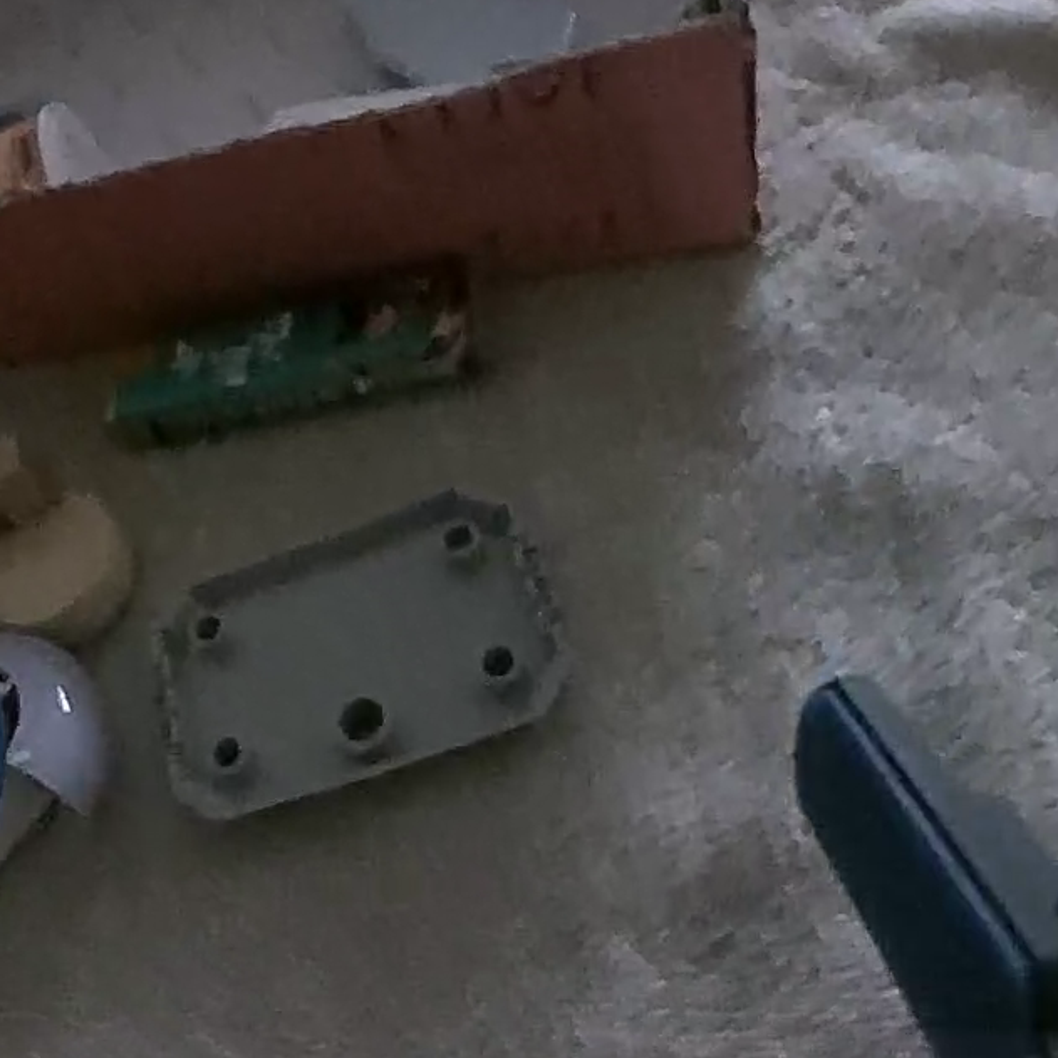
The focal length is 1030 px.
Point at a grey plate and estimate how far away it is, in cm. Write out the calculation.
Position in the image: (403, 639)
Edges: (166, 715), (543, 590)
Size in pixels = √((543 - 166)² + (715 - 590)²) = 397 px
Physical size ≈ 6.7 cm
Depth = focal length · physical size / size in pixels = 1030 · 6.7 / 397 = 17.4 cm
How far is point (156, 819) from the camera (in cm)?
15.9
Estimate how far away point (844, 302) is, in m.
0.176
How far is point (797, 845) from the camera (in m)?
0.127
